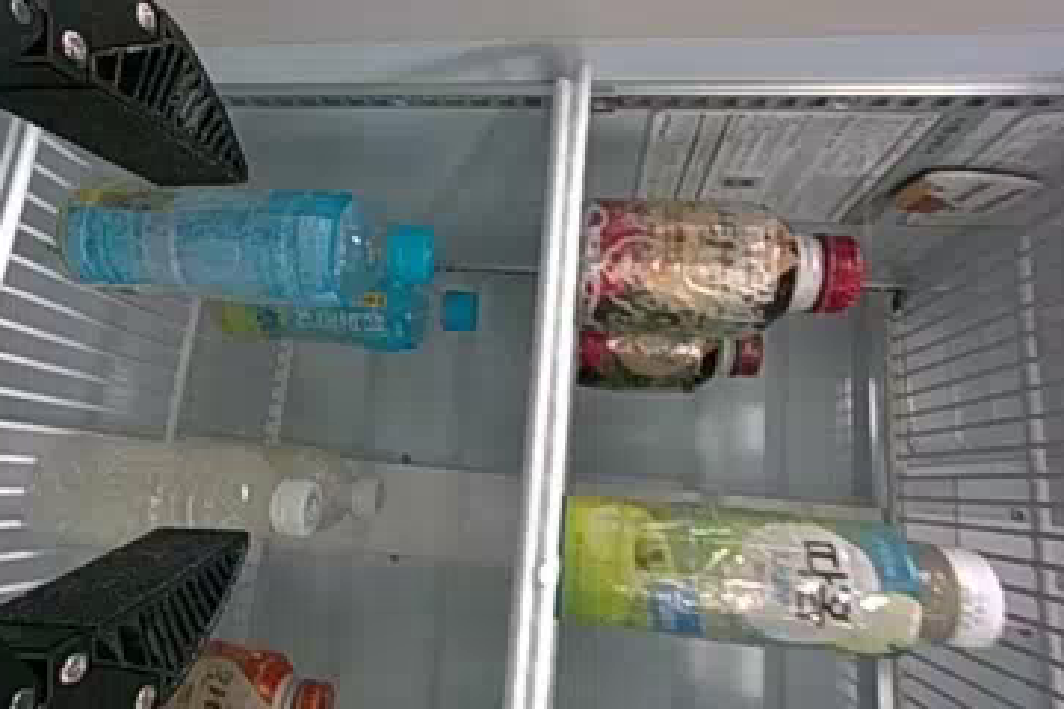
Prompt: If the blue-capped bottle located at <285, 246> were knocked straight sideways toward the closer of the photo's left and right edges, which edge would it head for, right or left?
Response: left

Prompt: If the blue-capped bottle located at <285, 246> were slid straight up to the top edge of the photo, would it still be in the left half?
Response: yes

